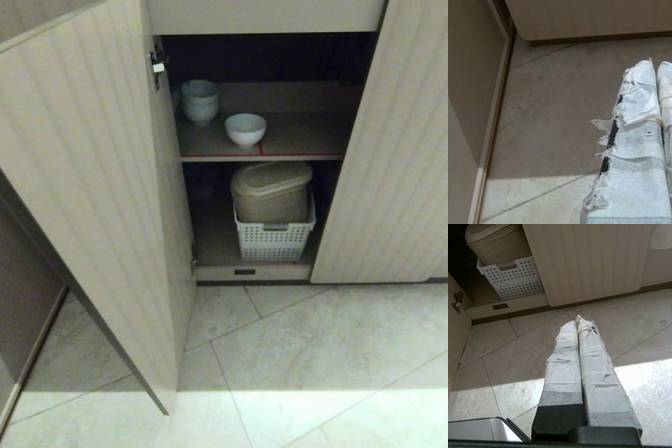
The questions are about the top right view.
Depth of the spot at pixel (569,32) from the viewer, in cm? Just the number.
94.0
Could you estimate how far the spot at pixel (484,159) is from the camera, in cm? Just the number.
83.6
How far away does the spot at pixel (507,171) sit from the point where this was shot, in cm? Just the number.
83.9
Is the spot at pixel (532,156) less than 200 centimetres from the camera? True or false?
true
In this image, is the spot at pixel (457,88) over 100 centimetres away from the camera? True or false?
false
